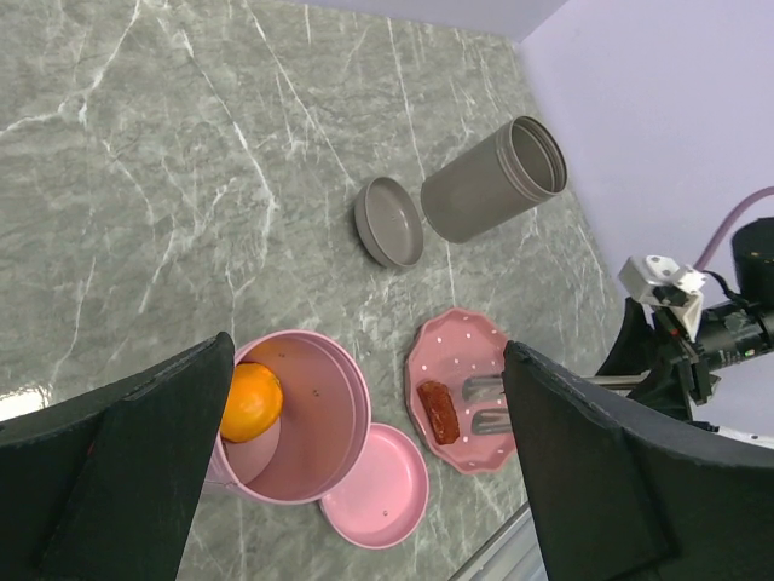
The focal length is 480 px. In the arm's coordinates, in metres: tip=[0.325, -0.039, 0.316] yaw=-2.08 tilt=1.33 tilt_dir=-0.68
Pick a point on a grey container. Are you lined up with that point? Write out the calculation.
Grey container: pixel (514, 170)
Spot straight below the gripper: (167, 431)
Offset right in the picture ≈ 0.280 m
Offset up in the picture ≈ 0.289 m
Picture right, in the arm's axes = (cos(yaw), sin(yaw)) = (cos(-2.08), sin(-2.08)) = (-0.487, -0.873)
Picture up, in the arm's axes = (-sin(yaw), cos(yaw)) = (0.873, -0.487)
Move = offset right * picture right + offset up * picture up = 0.280 * (-0.487, -0.873) + 0.289 * (0.873, -0.487) = (0.116, -0.385) m
Target = tip + move = (0.325, -0.039) + (0.116, -0.385) = (0.441, -0.424) m
Length of the move = sqrt(0.116^2 + (-0.385)^2) = 0.402 m
Lined up (within 0.02 m)? 0.402 >= 0.02, so no
